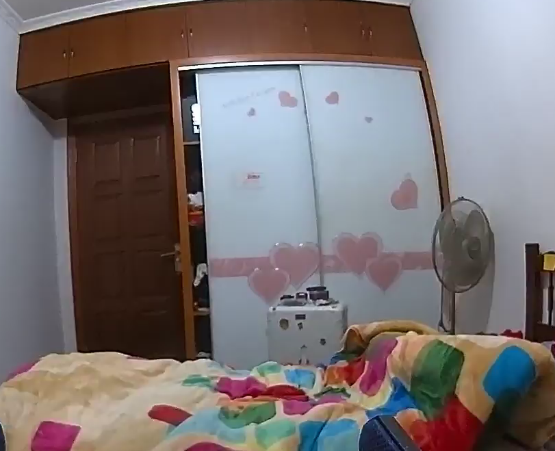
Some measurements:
What distance is point 278,251 from the camera at? Use metres. Reply in plain English. Answer: 2.30 metres from the camera.
I'd like the distance from the camera to point 176,83. Use metres. Reply in plain English. Answer: It's 2.31 metres away.
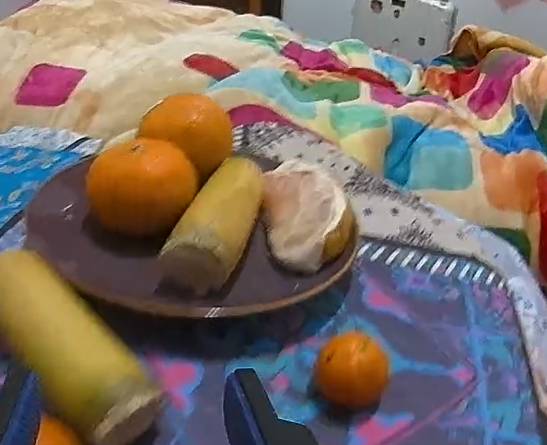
What distance is point 146,4 from the camera at? Use metres. Reply in plain English. Answer: 0.91 metres from the camera.
I'd like the distance from the camera to point 129,156. Use metres. Reply in plain English. Answer: It's 0.26 metres away.
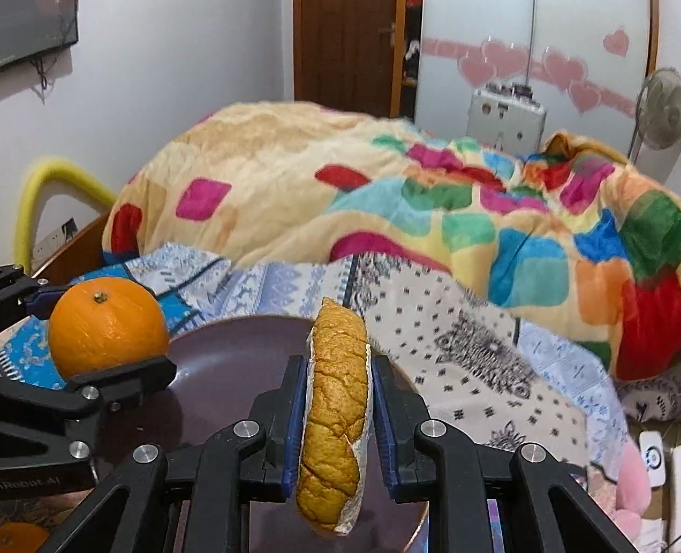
What distance is point 393,107 from the camera at? Use metres. Reply in plain English. Answer: 1.71 metres from the camera.
I'd like the distance from the camera to point 252,157. Use metres. Reply in plain English. Answer: It's 0.58 metres away.
